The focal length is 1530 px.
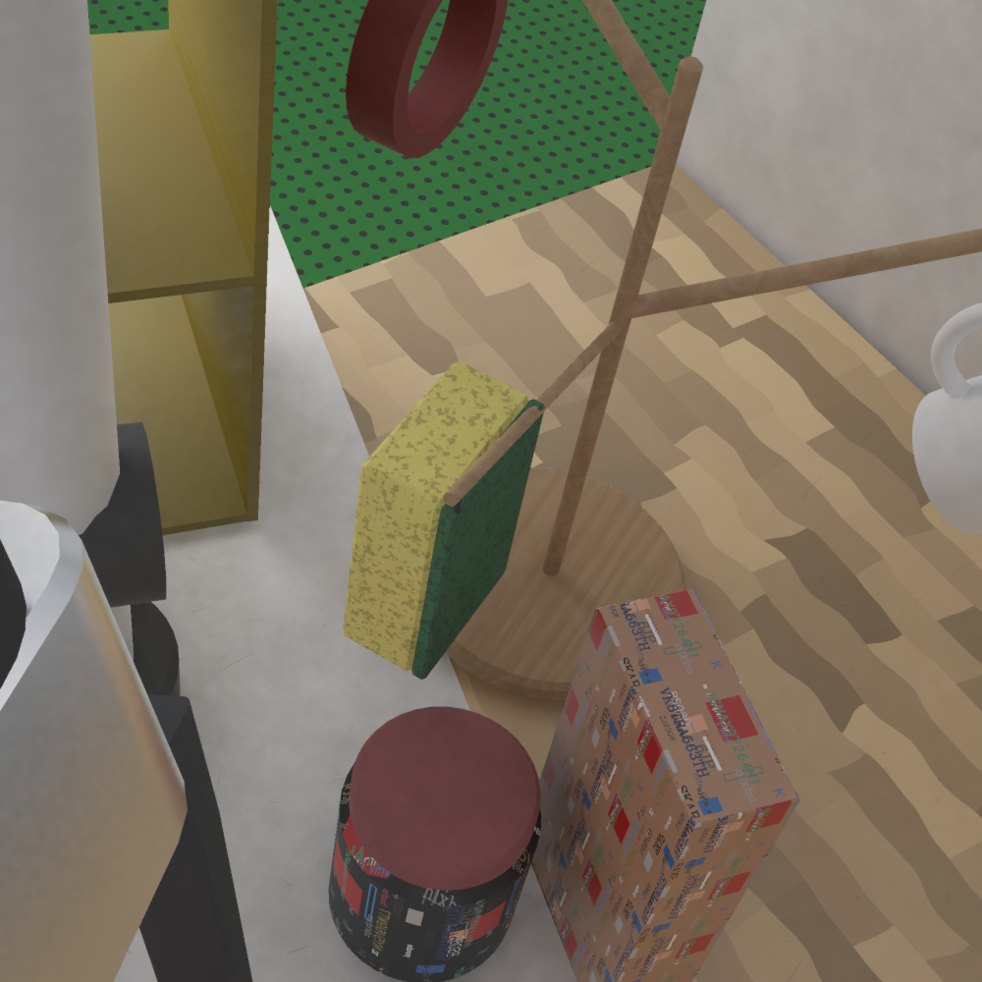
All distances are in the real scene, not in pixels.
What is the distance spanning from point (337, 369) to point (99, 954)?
25.00 inches

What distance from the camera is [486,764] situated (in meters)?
0.59

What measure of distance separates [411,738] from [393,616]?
0.161 feet

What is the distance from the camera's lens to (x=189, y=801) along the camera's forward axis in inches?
11.95

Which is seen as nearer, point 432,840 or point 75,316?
point 75,316

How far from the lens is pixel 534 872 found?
674mm

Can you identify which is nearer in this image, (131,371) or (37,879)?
(37,879)

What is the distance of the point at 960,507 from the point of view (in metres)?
0.68

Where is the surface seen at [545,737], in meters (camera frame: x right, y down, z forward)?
(0.026, 0.116, 0.720)

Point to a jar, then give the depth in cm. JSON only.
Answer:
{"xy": [433, 844], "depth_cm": 56.7}

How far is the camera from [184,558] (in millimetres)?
756

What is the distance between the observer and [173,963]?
0.33 m

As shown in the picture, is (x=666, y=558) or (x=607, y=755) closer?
(x=607, y=755)

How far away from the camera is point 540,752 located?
0.71m

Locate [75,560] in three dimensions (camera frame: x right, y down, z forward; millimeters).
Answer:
(-64, 11, 234)

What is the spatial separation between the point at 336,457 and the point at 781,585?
0.24 metres

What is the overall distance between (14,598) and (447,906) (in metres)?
0.39

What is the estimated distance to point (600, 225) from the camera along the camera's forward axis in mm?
969
